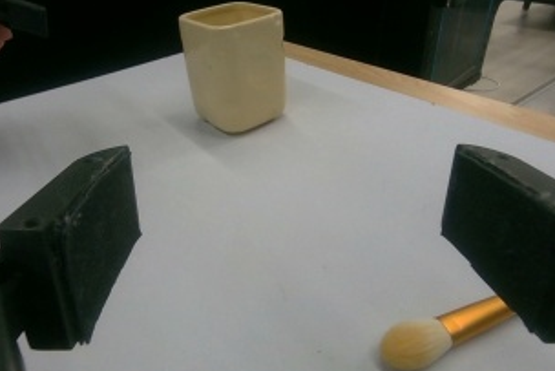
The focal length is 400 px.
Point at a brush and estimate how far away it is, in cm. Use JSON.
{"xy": [417, 340], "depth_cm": 19.4}
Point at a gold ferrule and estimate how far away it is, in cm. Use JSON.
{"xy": [473, 318], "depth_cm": 20.6}
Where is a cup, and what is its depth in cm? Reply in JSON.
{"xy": [232, 31], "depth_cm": 34.8}
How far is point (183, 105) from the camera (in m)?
0.487
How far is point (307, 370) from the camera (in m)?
0.201
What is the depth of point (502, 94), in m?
2.103
